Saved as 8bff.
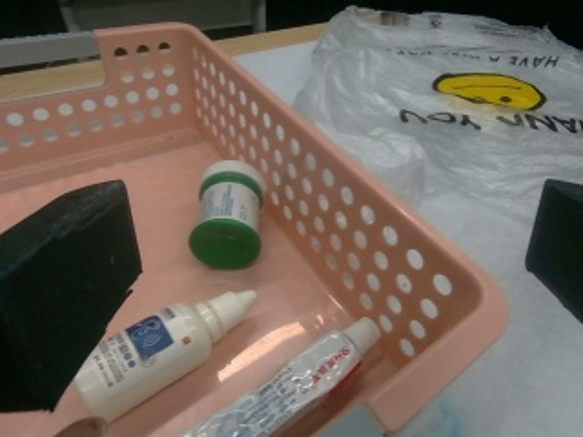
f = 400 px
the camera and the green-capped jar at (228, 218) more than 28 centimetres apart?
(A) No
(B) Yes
A
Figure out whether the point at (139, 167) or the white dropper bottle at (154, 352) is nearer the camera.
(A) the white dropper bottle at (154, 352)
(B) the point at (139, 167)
A
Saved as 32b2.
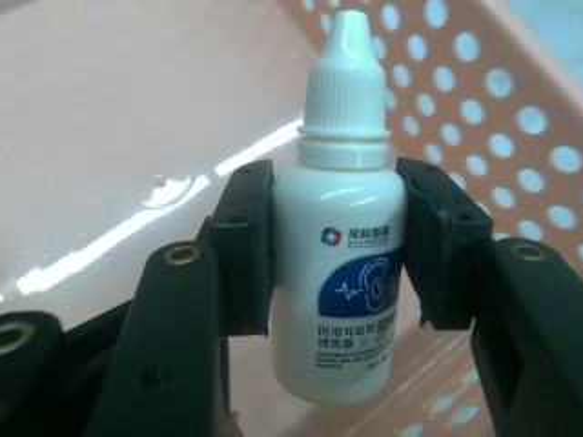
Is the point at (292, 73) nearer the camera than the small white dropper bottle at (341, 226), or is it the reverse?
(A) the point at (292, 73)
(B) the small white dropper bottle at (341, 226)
B
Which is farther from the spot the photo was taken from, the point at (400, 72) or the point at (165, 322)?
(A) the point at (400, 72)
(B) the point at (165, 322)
A
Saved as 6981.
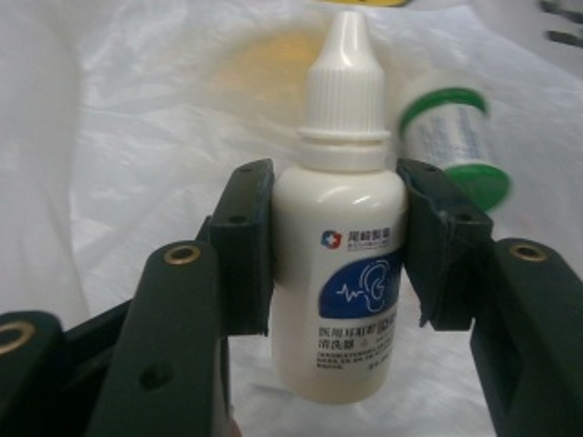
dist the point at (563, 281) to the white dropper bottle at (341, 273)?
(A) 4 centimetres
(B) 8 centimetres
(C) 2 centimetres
A
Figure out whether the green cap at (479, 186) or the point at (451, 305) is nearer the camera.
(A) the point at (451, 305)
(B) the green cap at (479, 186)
A
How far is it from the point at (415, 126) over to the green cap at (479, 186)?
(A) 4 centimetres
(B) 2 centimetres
A
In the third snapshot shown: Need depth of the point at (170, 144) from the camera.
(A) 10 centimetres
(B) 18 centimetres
B
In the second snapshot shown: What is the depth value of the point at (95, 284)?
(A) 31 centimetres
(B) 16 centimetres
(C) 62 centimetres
B
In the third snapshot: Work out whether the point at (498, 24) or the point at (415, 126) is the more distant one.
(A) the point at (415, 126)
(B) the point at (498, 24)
B
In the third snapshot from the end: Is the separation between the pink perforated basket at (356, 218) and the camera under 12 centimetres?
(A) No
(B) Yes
A
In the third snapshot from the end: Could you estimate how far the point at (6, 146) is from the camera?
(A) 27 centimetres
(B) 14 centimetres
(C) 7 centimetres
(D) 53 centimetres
A
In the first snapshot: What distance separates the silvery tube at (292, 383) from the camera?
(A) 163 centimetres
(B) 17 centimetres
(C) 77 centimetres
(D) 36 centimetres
B
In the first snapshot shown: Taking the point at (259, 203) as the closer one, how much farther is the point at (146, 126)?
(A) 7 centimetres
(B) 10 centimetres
A
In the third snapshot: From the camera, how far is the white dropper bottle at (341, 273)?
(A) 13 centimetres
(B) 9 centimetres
B
